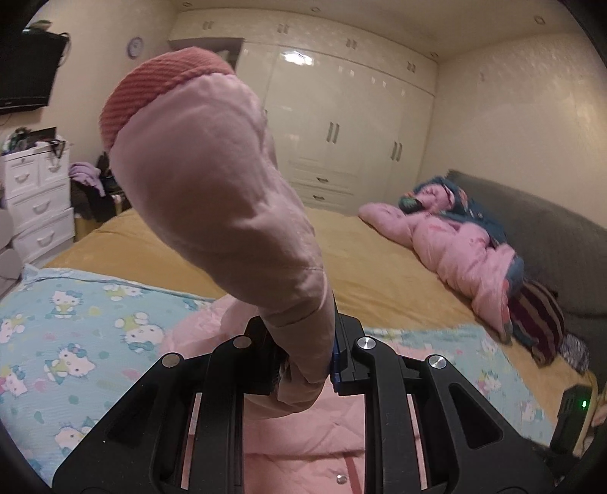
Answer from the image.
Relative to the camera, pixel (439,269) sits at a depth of 0.945 meters.
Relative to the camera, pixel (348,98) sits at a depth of 2.205 meters.
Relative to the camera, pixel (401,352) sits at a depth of 0.459 meters.
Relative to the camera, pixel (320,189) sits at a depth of 2.603 meters.
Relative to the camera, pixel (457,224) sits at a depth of 1.105 meters.
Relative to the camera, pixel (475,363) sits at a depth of 0.456 meters.
